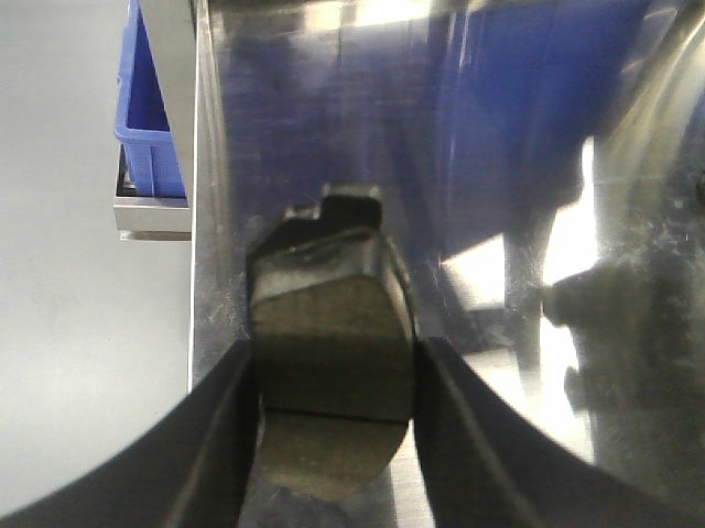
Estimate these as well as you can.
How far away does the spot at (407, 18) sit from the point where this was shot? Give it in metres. About 0.512 metres.
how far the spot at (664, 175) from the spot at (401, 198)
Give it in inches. That's roughly 8.4 inches.
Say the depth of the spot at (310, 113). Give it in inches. The camera is 16.9 inches from the spot at (310, 113).
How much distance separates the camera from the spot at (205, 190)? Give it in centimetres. Depth: 37.8 centimetres.
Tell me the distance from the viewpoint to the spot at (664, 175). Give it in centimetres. I'd estimate 42.8 centimetres.
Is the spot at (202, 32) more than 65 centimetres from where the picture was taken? No
